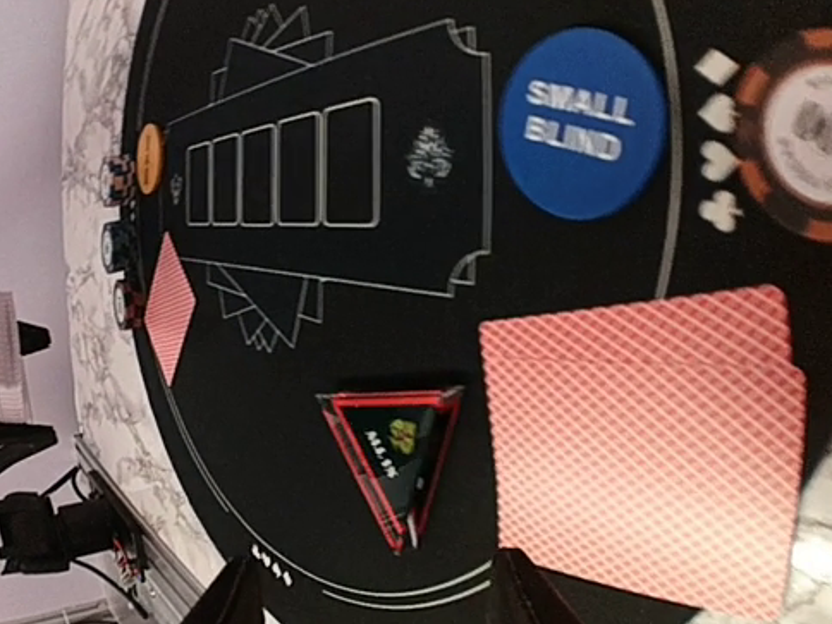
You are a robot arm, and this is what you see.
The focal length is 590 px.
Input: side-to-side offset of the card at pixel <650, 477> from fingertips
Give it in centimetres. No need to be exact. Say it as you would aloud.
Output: right seven centimetres
